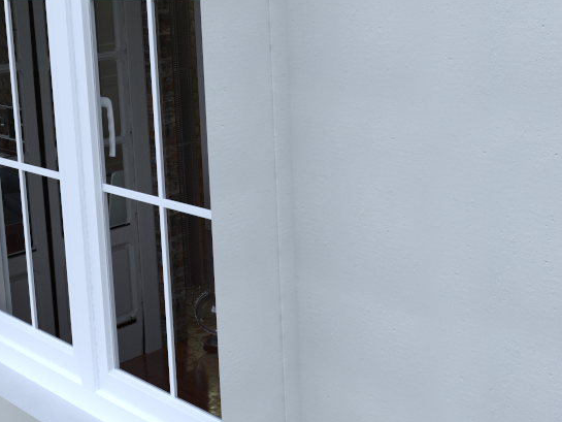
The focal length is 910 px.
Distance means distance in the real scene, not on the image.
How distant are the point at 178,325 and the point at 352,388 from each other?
9.56ft

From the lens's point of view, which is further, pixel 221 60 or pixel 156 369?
pixel 156 369

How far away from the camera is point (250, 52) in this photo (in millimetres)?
2029

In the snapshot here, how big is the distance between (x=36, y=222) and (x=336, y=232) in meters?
2.51

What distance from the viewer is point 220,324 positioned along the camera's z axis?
2103 mm

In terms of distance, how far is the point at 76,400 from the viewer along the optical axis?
289 cm

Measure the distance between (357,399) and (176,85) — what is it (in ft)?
9.23

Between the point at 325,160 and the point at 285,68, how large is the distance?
0.23 m

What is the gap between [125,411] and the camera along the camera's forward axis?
106 inches

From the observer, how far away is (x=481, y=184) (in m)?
1.83

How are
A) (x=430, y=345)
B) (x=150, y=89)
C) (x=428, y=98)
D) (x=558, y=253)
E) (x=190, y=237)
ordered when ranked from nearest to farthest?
(x=558, y=253), (x=428, y=98), (x=430, y=345), (x=150, y=89), (x=190, y=237)

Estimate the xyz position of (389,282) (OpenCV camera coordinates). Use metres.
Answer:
(0.24, 0.15, 2.06)

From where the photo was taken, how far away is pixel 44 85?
4.19 metres

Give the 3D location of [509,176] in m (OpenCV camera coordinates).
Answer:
(0.44, -0.07, 1.78)

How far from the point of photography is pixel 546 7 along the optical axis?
5.40 ft

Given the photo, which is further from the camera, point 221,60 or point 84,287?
point 84,287

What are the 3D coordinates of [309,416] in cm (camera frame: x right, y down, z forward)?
(7, 51, 234)

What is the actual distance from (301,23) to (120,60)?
2572mm

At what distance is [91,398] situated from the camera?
282 centimetres

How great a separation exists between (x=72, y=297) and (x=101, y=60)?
1905 millimetres

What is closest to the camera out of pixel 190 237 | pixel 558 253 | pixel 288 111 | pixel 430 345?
pixel 558 253

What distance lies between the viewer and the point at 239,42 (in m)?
2.00

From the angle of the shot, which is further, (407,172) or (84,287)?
(84,287)
